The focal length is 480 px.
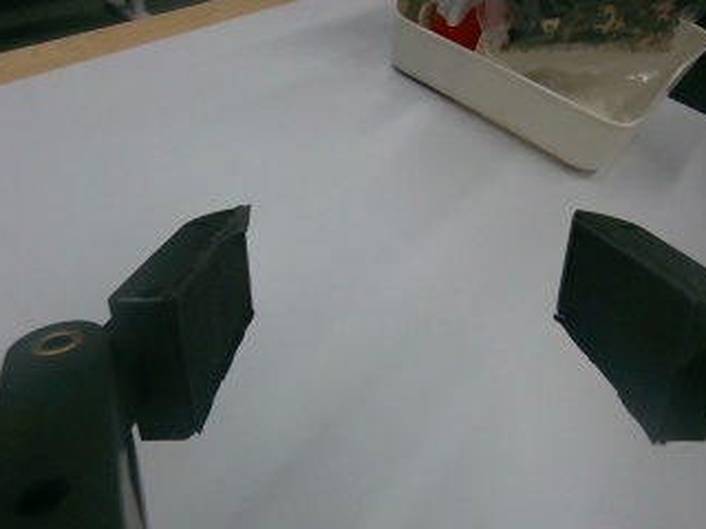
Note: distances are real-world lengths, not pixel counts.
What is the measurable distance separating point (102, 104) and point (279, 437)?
0.271 meters

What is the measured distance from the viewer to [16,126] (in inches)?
12.39

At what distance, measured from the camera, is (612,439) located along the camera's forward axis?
0.234m

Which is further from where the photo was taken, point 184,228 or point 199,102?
point 199,102

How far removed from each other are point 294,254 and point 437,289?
8.6cm

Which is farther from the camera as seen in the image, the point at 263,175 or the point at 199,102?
the point at 199,102

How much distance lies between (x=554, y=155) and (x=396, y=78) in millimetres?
155

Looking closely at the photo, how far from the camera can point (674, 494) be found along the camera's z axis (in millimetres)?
220

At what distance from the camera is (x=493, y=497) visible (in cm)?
20.8

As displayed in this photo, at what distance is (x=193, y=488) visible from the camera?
0.192m

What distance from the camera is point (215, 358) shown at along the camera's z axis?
8.8 centimetres

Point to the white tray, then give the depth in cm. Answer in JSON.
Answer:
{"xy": [570, 122], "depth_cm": 35.0}

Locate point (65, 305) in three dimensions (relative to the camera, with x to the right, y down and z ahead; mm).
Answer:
(-141, 20, 238)

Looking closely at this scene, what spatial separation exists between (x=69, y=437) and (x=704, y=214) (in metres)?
0.451

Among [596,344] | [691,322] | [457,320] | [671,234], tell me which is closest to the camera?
[691,322]

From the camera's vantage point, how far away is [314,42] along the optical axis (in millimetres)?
447

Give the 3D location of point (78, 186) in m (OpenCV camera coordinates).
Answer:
(-0.163, -0.047, 0.289)

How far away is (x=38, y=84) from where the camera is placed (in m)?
0.345
